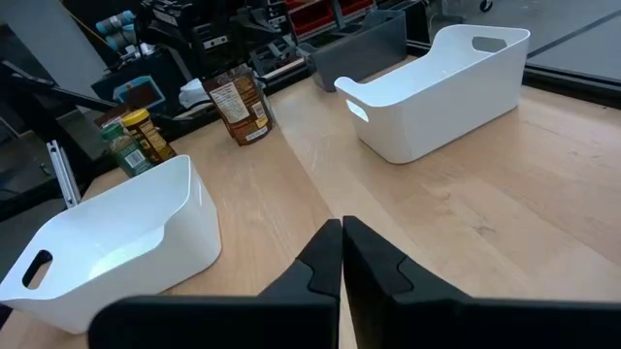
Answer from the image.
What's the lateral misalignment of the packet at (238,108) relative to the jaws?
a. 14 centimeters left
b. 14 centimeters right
a
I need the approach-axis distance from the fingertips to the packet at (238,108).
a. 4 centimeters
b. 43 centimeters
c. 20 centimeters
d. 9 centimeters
b
